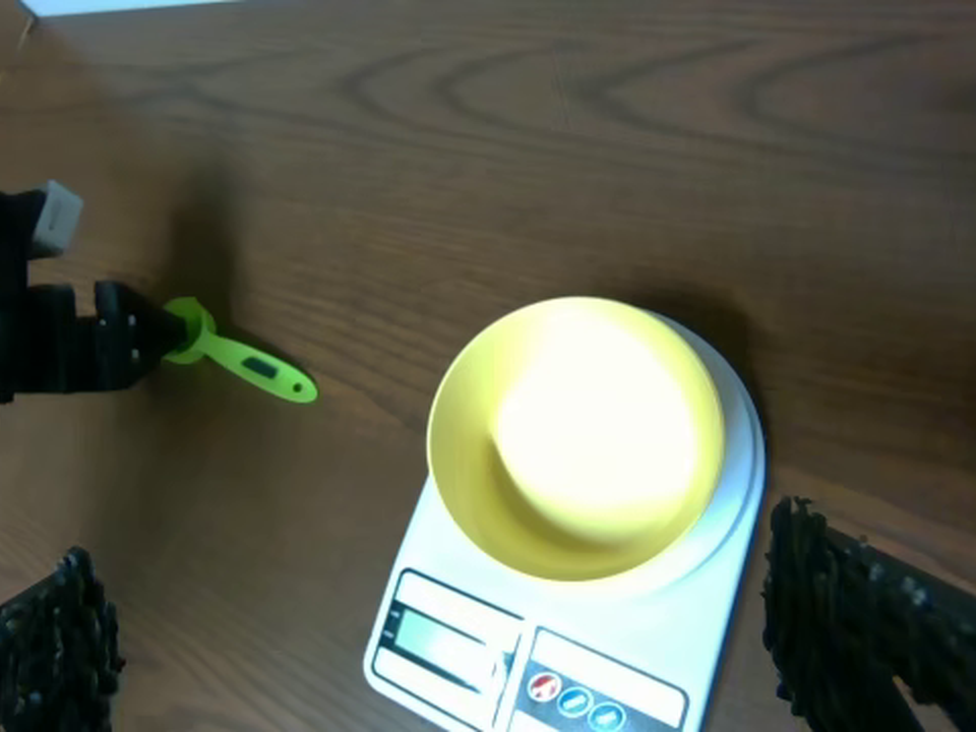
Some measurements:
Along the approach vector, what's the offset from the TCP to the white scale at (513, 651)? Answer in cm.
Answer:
~14.9 cm
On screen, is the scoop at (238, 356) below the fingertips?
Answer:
No
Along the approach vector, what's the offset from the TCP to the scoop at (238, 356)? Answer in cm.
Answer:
~33.0 cm
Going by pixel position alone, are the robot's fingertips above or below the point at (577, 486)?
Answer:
Below
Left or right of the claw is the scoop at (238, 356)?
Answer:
Left
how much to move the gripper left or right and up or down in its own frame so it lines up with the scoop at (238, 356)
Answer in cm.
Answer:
Left: 12.0 cm; down: 10.8 cm
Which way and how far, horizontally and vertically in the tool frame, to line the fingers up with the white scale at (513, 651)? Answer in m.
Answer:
Right: 0.044 m; down: 0.176 m
